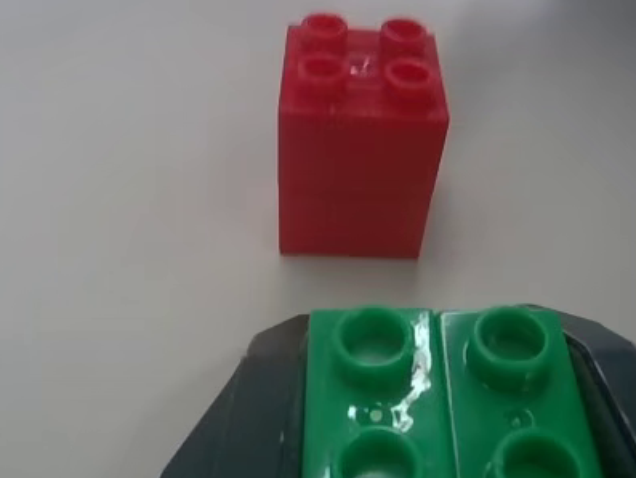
Need to know the nearer one: point (x=599, y=446) or point (x=511, y=36).
Point (x=599, y=446) is closer.
What distance separates point (x=489, y=328) from the camera?
It's about 7.5cm away.
Is point (x=249, y=284) less than 31cm out from the lens?
Yes
